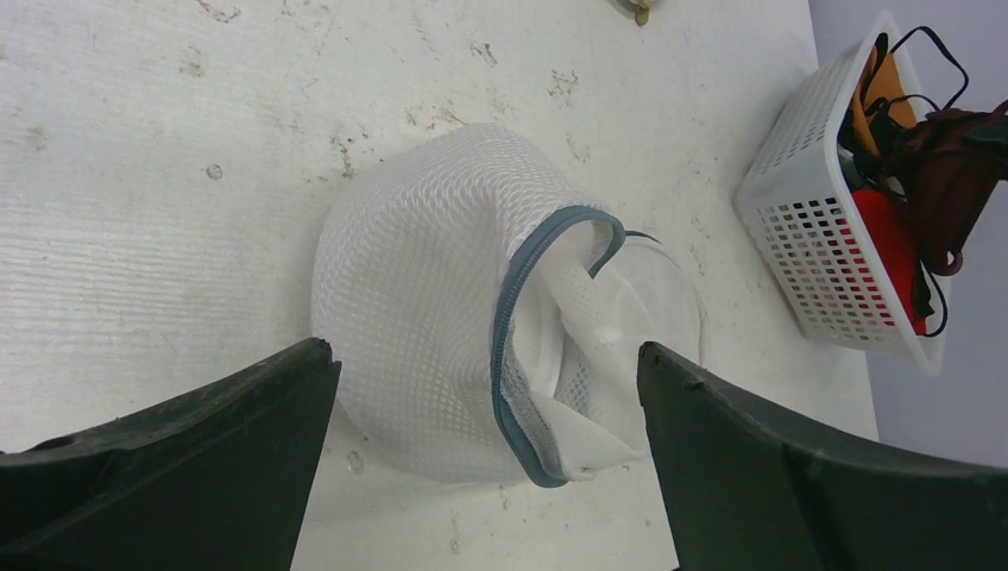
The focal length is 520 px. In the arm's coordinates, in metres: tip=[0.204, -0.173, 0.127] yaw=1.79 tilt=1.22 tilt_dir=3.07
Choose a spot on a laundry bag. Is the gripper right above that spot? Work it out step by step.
Laundry bag: at (428, 297)
Where the gripper would land: (483, 350)
Gap right in the picture ~ 0.002 m
Gap up in the picture ~ 0.022 m
Picture right, in the arm's axes = (cos(yaw), sin(yaw)) = (cos(1.79), sin(1.79)) = (-0.217, 0.976)
Picture up, in the arm's axes = (-sin(yaw), cos(yaw)) = (-0.976, -0.217)
Move = gap right * picture right + gap up * picture up = 0.002 * (-0.217, 0.976) + 0.022 * (-0.976, -0.217) = (-0.022, -0.003) m
New position = tip + move = (0.204, -0.173) + (-0.022, -0.003) = (0.182, -0.176) m
Length of the move = sqrt((-0.022)**2 + (-0.003)**2) = 0.022 m
Lined up (within 0.02 m)? 0.022 >= 0.02, so no
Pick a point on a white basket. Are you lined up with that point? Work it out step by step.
White basket: at (795, 207)
Where the gripper would land: (483, 350)
Gap right in the picture ~ 0.368 m
Gap up in the picture ~ 0.159 m
Picture right, in the arm's axes = (cos(yaw), sin(yaw)) = (cos(1.79), sin(1.79)) = (-0.217, 0.976)
Picture up, in the arm's axes = (-sin(yaw), cos(yaw)) = (-0.976, -0.217)
Move = gap right * picture right + gap up * picture up = 0.368 * (-0.217, 0.976) + 0.159 * (-0.976, -0.217) = (-0.235, 0.325) m
New position = tip + move = (0.204, -0.173) + (-0.235, 0.325) = (-0.031, 0.152) m
Length of the move = sqrt((-0.235)**2 + 0.325**2) = 0.401 m
Lined up (within 0.02 m)? 0.401 >= 0.02, so no
